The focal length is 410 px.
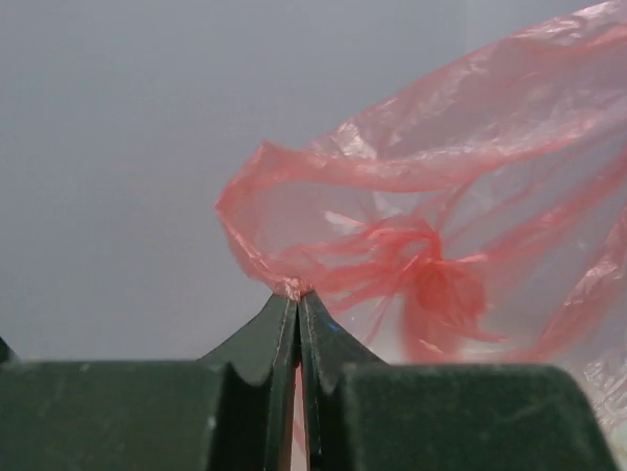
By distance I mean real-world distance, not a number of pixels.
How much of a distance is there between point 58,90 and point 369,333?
284mm

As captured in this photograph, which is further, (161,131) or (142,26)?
(161,131)

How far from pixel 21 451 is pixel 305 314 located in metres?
0.083

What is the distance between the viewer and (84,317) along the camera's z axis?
1.160ft

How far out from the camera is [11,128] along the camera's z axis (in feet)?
0.939

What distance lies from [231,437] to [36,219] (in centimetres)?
34.7

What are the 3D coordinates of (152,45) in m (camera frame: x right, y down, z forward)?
(-0.133, -0.158, 0.335)

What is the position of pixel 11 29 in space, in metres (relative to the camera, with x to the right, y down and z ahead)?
(-0.205, -0.140, 0.271)

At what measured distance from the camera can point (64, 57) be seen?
0.295m

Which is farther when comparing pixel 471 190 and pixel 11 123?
pixel 11 123

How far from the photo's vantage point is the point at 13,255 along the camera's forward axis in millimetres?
306

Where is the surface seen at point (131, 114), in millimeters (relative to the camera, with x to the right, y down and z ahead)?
(-152, -101, 337)

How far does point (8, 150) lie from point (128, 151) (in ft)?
0.278

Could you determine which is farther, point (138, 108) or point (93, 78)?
point (138, 108)

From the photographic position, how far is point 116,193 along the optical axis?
0.344 meters

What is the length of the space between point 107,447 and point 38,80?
0.343 m

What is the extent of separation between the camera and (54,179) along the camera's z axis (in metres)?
0.311

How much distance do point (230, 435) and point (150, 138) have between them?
36.0cm

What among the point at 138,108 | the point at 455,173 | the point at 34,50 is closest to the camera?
the point at 455,173

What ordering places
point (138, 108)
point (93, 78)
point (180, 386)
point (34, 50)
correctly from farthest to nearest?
point (138, 108), point (93, 78), point (34, 50), point (180, 386)

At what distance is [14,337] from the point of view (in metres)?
0.322

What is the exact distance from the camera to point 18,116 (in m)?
0.286

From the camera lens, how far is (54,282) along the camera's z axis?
33.0 cm
